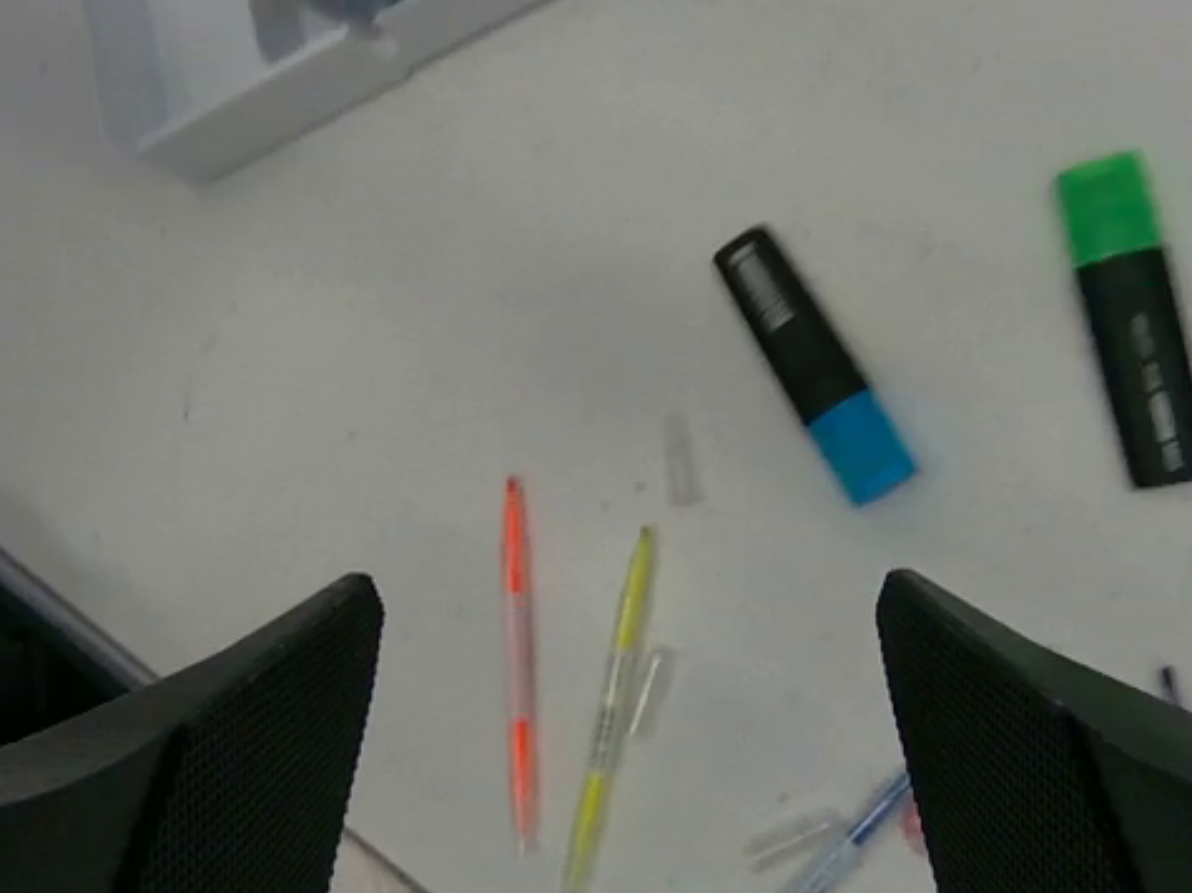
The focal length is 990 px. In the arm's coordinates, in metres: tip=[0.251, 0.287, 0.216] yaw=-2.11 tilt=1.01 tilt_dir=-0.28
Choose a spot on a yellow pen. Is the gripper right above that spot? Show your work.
Yellow pen: pixel (608, 713)
Going straight down, the gripper lands at: (866, 554)
Gap right in the picture ≈ -0.096 m
Gap up in the picture ≈ -0.060 m
Picture right, in the arm's axes = (cos(yaw), sin(yaw)) = (cos(-2.11), sin(-2.11)) = (-0.513, -0.858)
Picture up, in the arm's axes = (-sin(yaw), cos(yaw)) = (0.858, -0.513)
Move = gap right × picture right + gap up × picture up = -0.096 × (-0.513, -0.858) + (-0.060) × (0.858, -0.513) = (-0.002, 0.113) m
Goal = tip + move = (0.251, 0.287) + (-0.002, 0.113) = (0.249, 0.400) m
Length of the move = √((-0.002)² + 0.113²) = 0.113 m
Lined up (within 0.02 m)? 0.113 ≥ 0.02, so no
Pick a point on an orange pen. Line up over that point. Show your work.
Orange pen: pixel (518, 668)
Going straight down, the gripper lands at: (866, 554)
Gap right in the picture ≈ -0.135 m
Gap up in the picture ≈ -0.045 m
Picture right, in the arm's axes = (cos(yaw), sin(yaw)) = (cos(-2.11), sin(-2.11)) = (-0.513, -0.858)
Picture up, in the arm's axes = (-sin(yaw), cos(yaw)) = (0.858, -0.513)
Move = gap right × picture right + gap up × picture up = -0.135 × (-0.513, -0.858) + (-0.045) × (0.858, -0.513) = (0.031, 0.139) m
Goal = tip + move = (0.251, 0.287) + (0.031, 0.139) = (0.282, 0.426) m
Length of the move = √(0.031² + 0.139²) = 0.142 m
Lined up before moving (within 0.02 m)? 0.142 ≥ 0.02, so no
